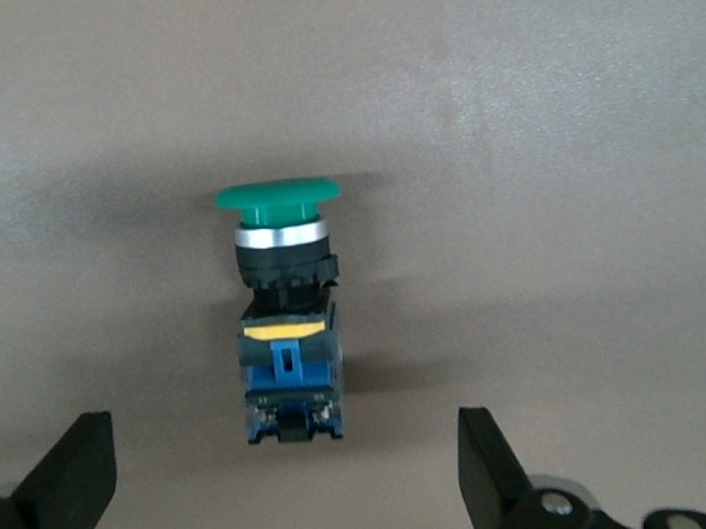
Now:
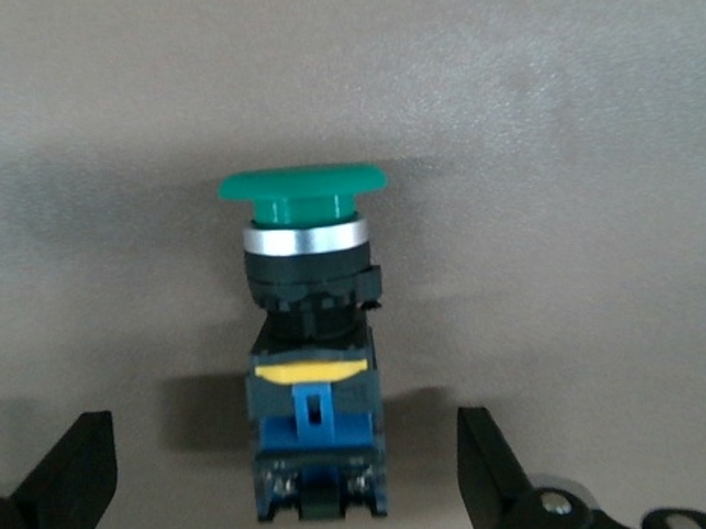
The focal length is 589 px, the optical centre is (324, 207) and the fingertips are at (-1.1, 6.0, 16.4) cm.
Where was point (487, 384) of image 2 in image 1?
[427, 346]
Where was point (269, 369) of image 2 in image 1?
[253, 329]
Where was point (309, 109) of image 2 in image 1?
[285, 136]
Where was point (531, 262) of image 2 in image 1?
[459, 251]
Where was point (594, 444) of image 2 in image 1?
[512, 392]
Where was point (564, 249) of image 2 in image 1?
[484, 240]
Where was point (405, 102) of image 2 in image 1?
[358, 129]
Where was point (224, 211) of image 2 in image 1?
[222, 215]
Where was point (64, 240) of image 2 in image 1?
[99, 240]
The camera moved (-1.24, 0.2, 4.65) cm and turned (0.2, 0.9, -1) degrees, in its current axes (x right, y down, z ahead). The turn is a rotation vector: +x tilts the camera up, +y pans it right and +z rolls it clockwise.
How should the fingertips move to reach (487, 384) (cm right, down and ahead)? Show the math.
Match in image 1: (427, 346)
Lens distortion: small
With the camera's turn undone = (427, 346) rotated by (-0.2, -0.9, 1) degrees = (415, 350)
Disparity in x = 415 - 487 = -72 px
Pixels from centre = 415 - 324 = 91 px
Depth = (focal length · move right - pixels from centre · move ahead) / disparity = (589 · (-1.24) - 91 · 4.65) / (-72) = (-730.36 - 423.15) / (-72) = -1153.51 / (-72) = 16.0 cm
Right of the camera = (x - centre x) · depth / focal length = (487 - 324) · 16.0 / 589 = 4.4 cm
Down from the camera = (y - centre y) · depth / focal length = (384 - 207) · 16.0 / 589 = 4.8 cm
From the fingertips = (right, down, depth) - fingertips = (4.4, 4.8, 16.0) - (-1.1, 6.0, 16.4) = (5.5, -1.2, -0.4) cm
Between the fingers? no
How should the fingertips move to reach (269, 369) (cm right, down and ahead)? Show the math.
Match in image 1: (253, 329)
Lens distortion: small
With the camera's turn undone = (253, 329) rotated by (-0.2, -0.9, 1) degrees = (241, 330)
Disparity in y = 330 - 369 = -39 px
Pixels from centre = 330 - 207 = 123 px
Depth = (focal length · move down - pixels from centre · move ahead) / disparity = (589 · 0.2 - 123 · 4.65) / (-39) = (117.8 - 571.95) / (-39) = -454.15 / (-39) = 11.6 cm
Right of the camera = (x - centre x) · depth / focal length = (269 - 324) · 11.6 / 589 = -1.1 cm
Down from the camera = (y - centre y) · depth / focal length = (369 - 207) · 11.6 / 589 = 3.2 cm
From the fingertips = (right, down, depth) - fingertips = (-1.1, 3.2, 11.6) - (-1.1, 6.0, 16.4) = (0.0, -2.8, -4.8) cm
Between the fingers? no
